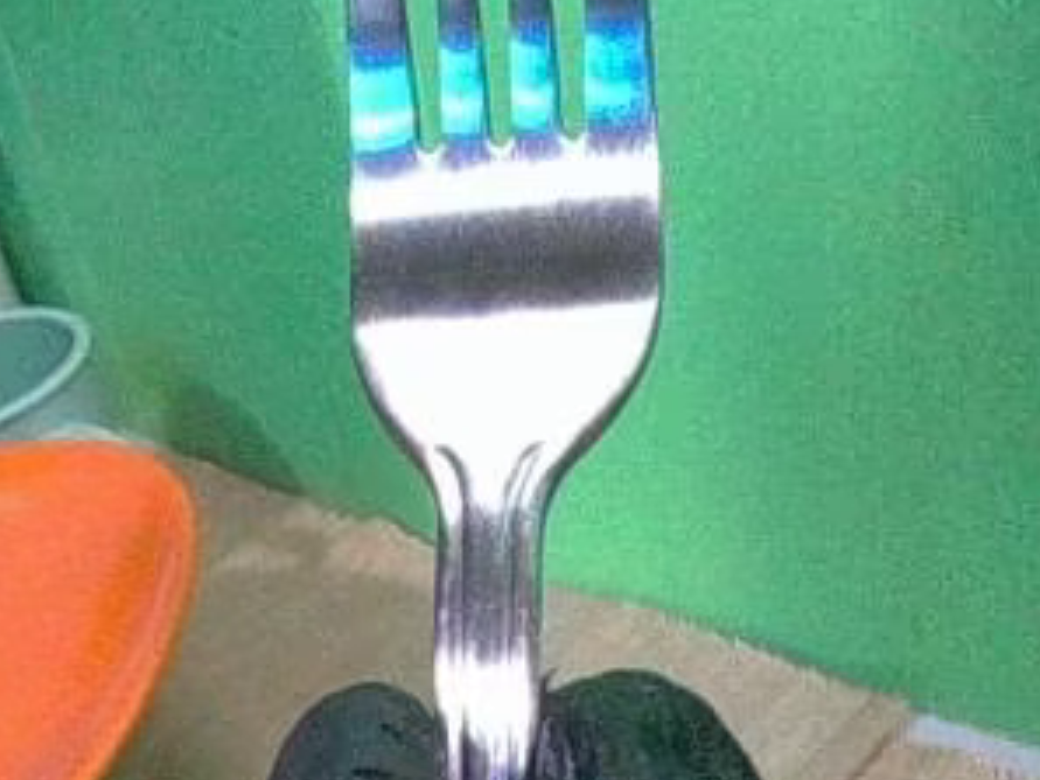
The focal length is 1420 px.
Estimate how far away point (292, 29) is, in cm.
32.5
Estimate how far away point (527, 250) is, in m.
0.114
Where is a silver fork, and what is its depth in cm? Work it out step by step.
Pixel: (505, 257)
Endpoints: (371, 398), (623, 392)
Apparent size = sqrt((623 - 371)**2 + (398 - 392)**2) = 252 px
Actual size ~ 2.0 cm
Distance = focal length * actual size / apparent size = 1420 * 2.0 / 252 = 11.3 cm
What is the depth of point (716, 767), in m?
0.087
